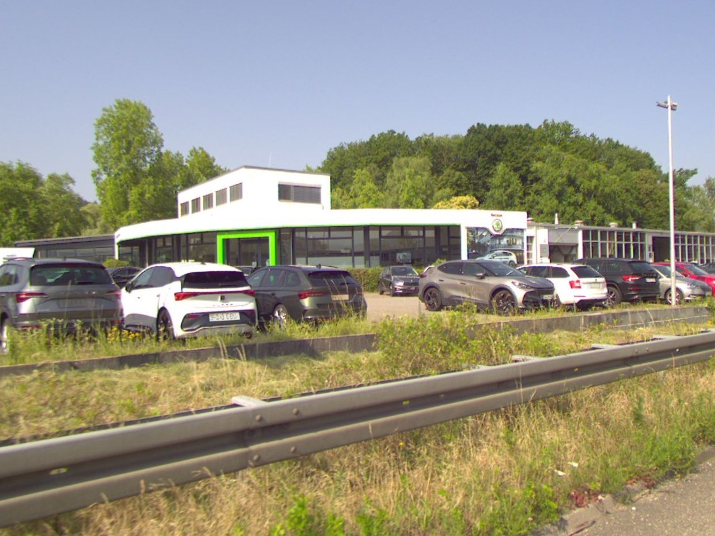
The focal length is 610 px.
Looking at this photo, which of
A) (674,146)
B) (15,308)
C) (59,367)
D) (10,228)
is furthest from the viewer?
(10,228)

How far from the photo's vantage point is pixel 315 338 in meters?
10.5

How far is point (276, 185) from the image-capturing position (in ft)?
182

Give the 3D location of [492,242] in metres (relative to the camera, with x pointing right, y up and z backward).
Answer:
(8.43, 1.52, -38.19)

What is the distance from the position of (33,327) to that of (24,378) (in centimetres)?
181

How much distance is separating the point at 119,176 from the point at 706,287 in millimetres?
60395

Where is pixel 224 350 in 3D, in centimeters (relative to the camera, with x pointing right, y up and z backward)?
(-208, -123, -948)

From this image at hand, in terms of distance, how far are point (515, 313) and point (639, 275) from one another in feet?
24.0

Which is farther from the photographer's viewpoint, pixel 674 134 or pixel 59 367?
pixel 674 134

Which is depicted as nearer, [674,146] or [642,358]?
[642,358]

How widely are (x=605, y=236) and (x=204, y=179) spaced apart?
4586 centimetres

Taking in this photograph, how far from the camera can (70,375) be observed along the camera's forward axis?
761cm

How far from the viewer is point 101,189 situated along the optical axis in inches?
2634

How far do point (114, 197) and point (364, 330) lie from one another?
6019 centimetres

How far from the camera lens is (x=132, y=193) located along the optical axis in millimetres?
64777

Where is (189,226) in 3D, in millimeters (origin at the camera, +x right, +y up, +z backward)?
(-10727, 2550, -38746)

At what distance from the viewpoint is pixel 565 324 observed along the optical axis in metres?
14.7

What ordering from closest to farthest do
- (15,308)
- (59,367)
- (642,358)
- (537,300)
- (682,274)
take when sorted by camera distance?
(642,358)
(59,367)
(15,308)
(537,300)
(682,274)

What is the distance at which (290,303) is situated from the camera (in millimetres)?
12767

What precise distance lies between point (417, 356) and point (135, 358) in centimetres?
482

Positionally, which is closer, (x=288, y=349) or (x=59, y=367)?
(x=59, y=367)

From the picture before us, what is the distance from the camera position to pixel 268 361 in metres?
9.38

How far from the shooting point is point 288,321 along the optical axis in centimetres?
1092
